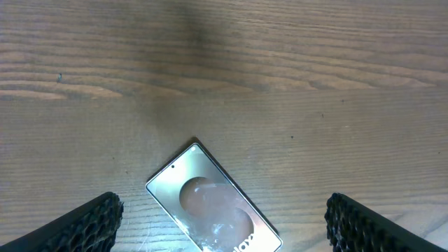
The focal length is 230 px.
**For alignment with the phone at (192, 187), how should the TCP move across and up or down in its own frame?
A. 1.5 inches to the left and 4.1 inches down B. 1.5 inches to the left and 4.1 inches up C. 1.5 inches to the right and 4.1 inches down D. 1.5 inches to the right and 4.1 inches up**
A

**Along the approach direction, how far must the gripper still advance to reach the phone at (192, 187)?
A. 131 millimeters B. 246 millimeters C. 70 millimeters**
A

